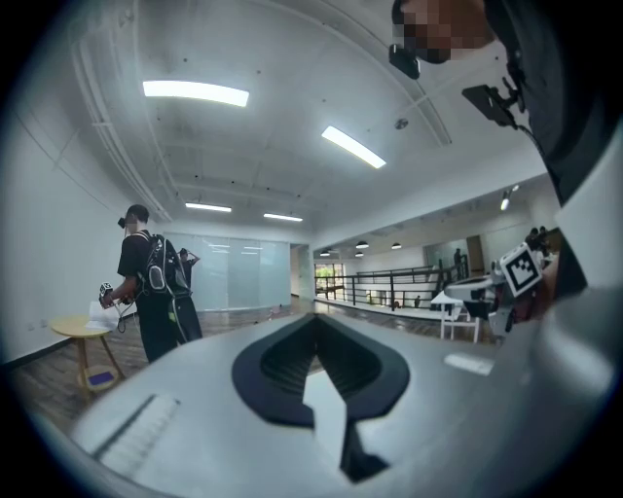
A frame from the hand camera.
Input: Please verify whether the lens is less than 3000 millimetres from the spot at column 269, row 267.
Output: No.
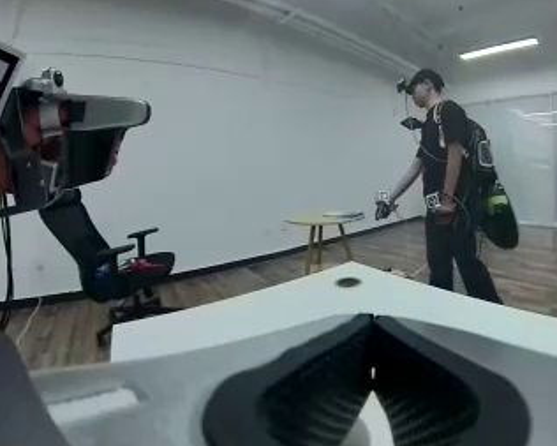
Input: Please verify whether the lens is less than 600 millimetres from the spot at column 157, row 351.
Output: Yes.
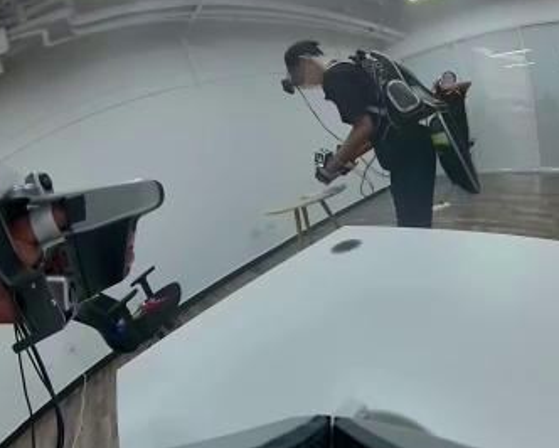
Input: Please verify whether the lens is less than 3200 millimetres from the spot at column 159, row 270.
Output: Yes.
